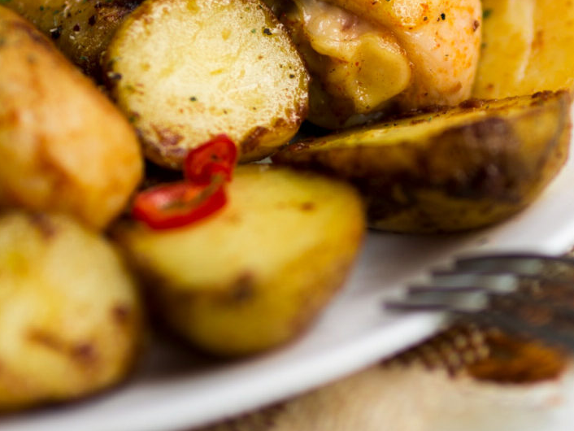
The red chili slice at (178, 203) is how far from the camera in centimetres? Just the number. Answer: 27.2
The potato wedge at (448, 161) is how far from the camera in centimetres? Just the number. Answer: 26.8
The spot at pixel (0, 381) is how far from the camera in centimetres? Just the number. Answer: 23.9
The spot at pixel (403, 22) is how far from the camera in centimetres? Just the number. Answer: 30.0
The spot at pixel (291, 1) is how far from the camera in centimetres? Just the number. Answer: 30.4
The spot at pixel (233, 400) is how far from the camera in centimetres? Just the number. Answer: 24.4
